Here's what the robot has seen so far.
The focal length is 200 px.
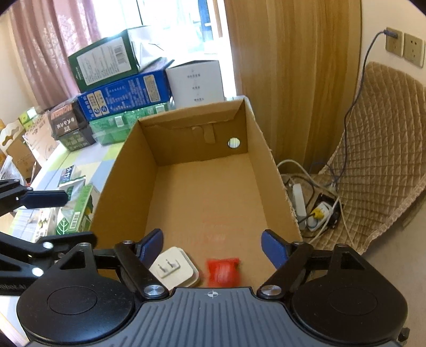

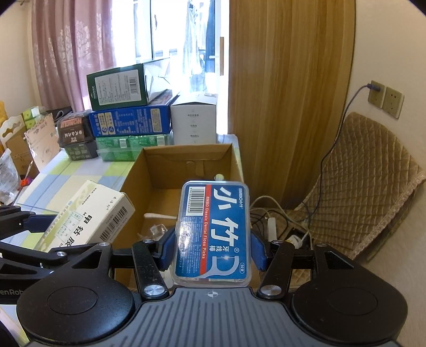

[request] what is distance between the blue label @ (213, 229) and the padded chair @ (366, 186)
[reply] 610 mm
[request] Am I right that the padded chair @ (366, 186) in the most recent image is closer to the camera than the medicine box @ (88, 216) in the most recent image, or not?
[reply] nope
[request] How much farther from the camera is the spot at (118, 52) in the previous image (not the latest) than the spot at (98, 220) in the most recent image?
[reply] 211 mm
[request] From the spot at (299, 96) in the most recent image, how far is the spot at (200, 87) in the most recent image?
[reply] 1748 mm
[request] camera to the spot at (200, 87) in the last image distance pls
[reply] 2150 mm
